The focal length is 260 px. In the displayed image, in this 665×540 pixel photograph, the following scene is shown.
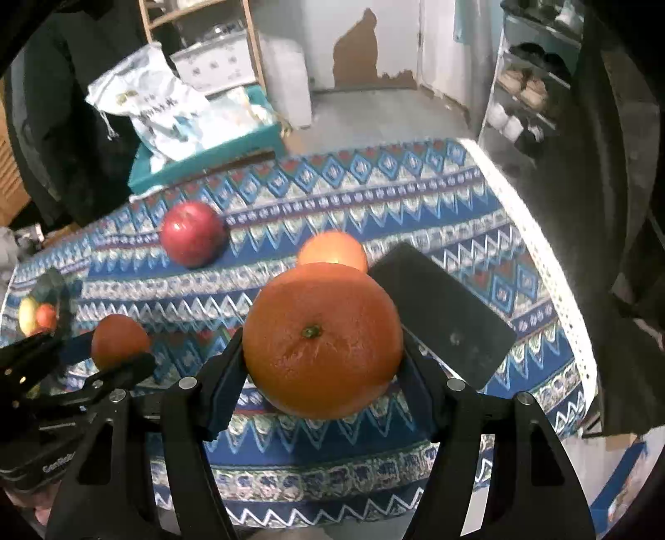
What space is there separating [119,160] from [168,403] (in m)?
0.743

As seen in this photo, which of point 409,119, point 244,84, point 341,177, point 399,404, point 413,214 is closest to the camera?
point 399,404

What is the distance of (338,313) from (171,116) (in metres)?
0.609

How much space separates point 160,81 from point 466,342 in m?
0.765

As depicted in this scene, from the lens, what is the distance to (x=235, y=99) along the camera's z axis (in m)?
0.389

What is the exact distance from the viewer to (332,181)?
308 millimetres

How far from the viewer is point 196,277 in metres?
0.267

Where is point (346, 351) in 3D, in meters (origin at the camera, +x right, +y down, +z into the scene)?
(0.008, 0.028, 0.083)

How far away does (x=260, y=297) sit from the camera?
10.2 centimetres

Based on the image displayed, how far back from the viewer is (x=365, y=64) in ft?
3.921

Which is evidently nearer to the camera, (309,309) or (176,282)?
(309,309)

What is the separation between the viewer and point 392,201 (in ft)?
0.966

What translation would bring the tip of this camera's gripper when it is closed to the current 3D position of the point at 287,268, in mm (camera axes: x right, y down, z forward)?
(-37, -37, 138)

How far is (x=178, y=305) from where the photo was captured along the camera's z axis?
0.249 meters

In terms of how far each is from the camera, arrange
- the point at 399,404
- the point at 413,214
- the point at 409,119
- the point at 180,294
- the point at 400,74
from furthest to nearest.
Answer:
1. the point at 400,74
2. the point at 409,119
3. the point at 413,214
4. the point at 180,294
5. the point at 399,404

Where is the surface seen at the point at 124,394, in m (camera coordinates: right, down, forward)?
(-0.067, 0.043, 0.060)

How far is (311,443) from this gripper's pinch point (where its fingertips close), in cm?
10.5

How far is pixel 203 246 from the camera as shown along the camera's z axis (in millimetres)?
244

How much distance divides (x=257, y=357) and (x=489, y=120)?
3.605 ft

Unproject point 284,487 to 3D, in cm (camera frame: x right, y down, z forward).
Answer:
(-2.7, 15.9, 13.5)

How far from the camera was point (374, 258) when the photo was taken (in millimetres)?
260

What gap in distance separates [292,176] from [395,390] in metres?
0.269

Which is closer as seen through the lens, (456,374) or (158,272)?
(456,374)

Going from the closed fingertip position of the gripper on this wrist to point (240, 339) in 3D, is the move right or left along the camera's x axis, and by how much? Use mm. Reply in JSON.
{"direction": "left", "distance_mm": 36}

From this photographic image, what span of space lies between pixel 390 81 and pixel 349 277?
1785 millimetres

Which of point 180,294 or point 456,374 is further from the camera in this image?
point 180,294

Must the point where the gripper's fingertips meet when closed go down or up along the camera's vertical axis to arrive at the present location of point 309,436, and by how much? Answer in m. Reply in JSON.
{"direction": "down", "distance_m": 0.094}
